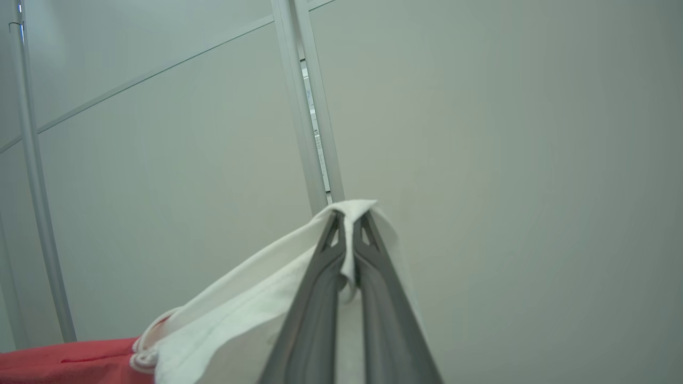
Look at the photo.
Input: From the camera's viewpoint, is the spot at (84, 127) closer in than the spot at (470, 187)? Answer in JSON.
Output: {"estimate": false}
Input: Find which of the spot at (457, 43) and the spot at (306, 102) lies farther from the camera. Answer in JSON.
Output: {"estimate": "spot at (306, 102)"}
Input: Pick the farther one: the spot at (606, 190) or the spot at (71, 203). Answer in JSON.
Output: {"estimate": "spot at (71, 203)"}
Input: What distance separates the spot at (496, 369) from the camera, in centimeters? Answer in JSON.
Output: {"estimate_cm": 51.8}
Input: How far apart are the spot at (84, 127) and the spot at (71, 203) in real space, point to point, in centimeters? Answer in JSON.
Output: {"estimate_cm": 25.2}
Input: From the spot at (457, 43), how far is the spot at (496, 369), in centimeters? Answer in JSON.
Output: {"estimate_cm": 65.4}
